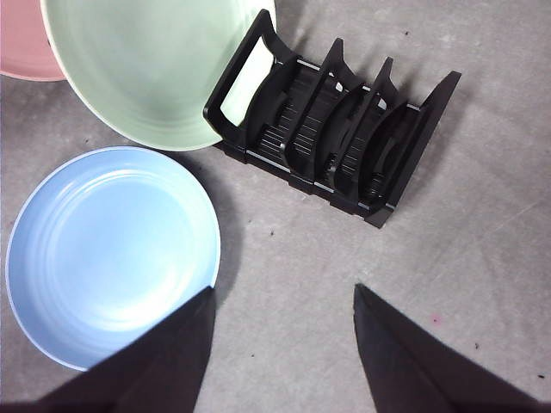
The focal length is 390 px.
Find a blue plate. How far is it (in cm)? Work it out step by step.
Location: (114, 245)
Edge pixels: (14, 311), (198, 182)
Apparent size = √((198 − 14)² + (311 − 182)²) = 225 px
Real size ≈ 19.6 cm
Distance = focal length × real size ÷ apparent size = 390 × 19.6 ÷ 225 = 34.0 cm
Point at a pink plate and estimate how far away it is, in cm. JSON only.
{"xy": [27, 58], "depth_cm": 36.1}
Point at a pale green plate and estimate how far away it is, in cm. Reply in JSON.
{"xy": [144, 62], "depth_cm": 32.2}
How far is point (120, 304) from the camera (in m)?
0.356
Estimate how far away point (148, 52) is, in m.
0.324
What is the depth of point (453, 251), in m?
0.341
